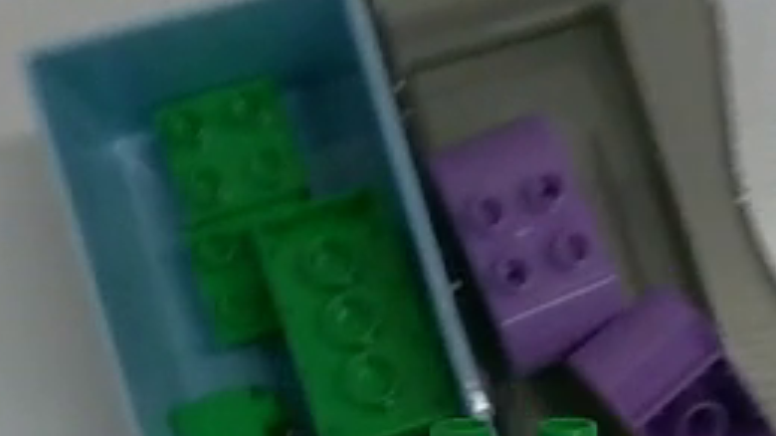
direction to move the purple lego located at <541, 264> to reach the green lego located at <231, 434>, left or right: left
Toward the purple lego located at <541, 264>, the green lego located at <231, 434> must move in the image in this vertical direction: up.
